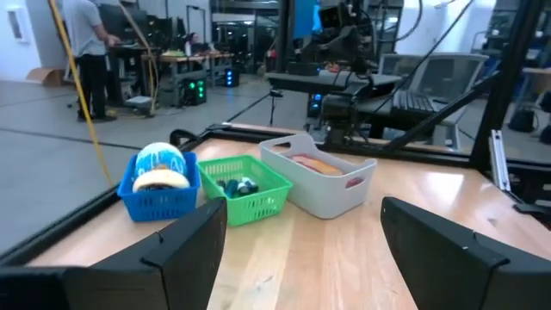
Counting only the direction the gripper points, the blue basket at [164, 203] is ahead of the jaw tips by 10.6 inches.
From the fingertips, the distance to the green basket at [253, 207] comes to 12.6 inches.
The blue basket at [164, 203] is positioned to the gripper's left.
